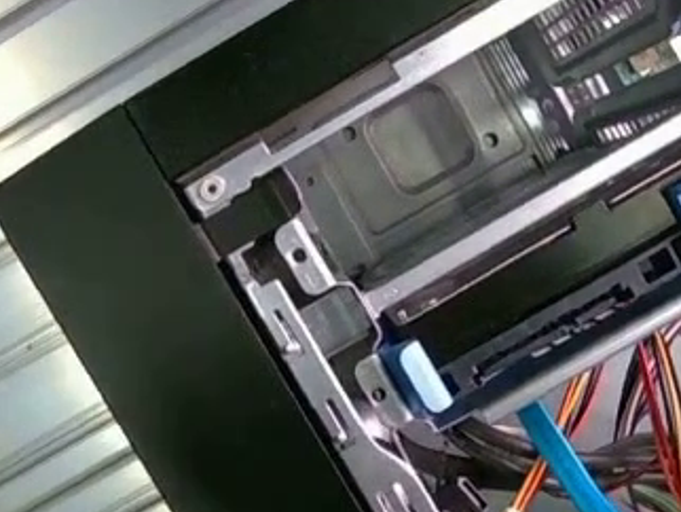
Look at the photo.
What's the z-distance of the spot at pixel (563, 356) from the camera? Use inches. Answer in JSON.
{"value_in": 8.0}
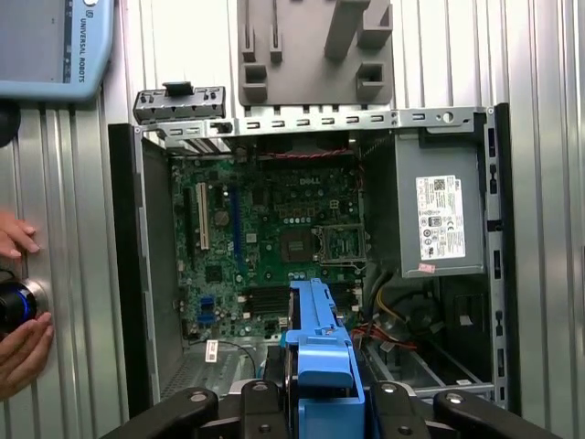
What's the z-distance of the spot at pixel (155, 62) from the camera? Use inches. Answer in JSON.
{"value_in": 19.1}
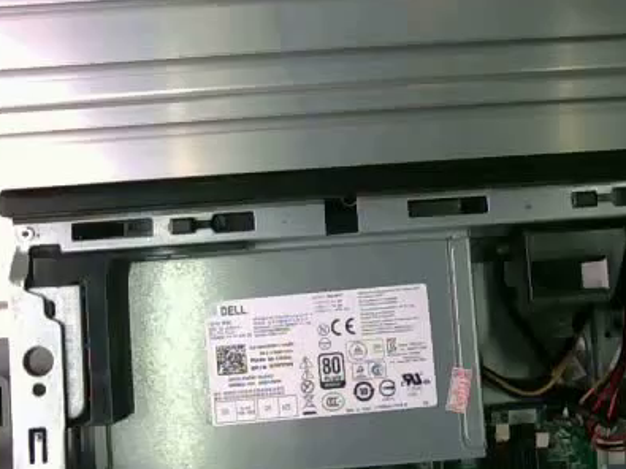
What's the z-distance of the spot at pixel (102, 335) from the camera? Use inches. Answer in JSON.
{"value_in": 8.2}
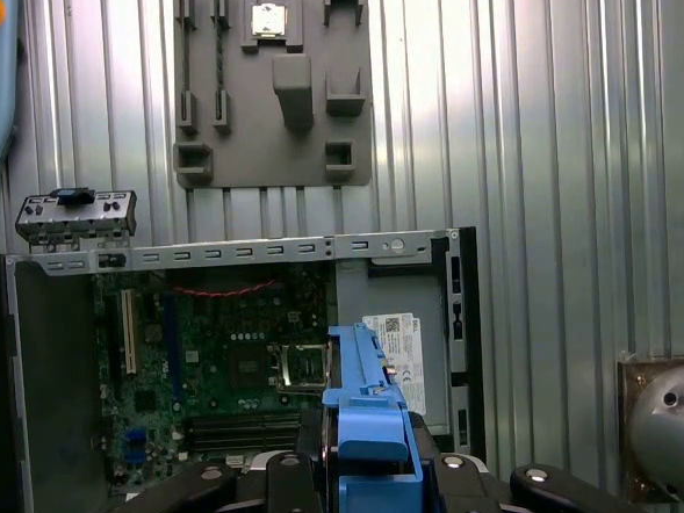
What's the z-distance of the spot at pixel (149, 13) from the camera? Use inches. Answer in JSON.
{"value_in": 19.0}
